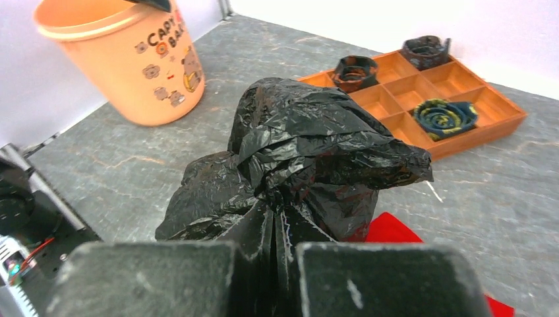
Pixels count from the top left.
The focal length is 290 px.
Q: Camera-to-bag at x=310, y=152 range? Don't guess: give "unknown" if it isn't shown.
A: Roughly 0.115 m from the viewpoint.
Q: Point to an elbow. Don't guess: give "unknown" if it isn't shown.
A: unknown
